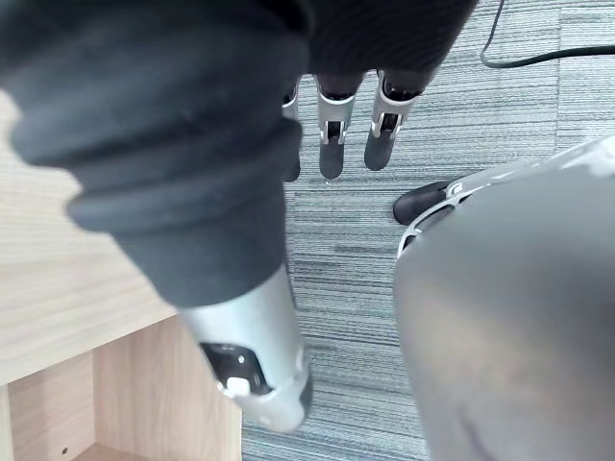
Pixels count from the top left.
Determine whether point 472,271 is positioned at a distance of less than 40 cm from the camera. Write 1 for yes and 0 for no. 1
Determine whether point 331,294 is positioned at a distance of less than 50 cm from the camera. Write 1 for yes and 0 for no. 0
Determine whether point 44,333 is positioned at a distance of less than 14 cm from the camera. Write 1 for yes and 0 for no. 0
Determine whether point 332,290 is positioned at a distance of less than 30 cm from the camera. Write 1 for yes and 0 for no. 0
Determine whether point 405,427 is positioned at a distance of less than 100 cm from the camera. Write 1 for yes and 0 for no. 1
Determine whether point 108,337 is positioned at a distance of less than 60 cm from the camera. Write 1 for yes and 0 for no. 1
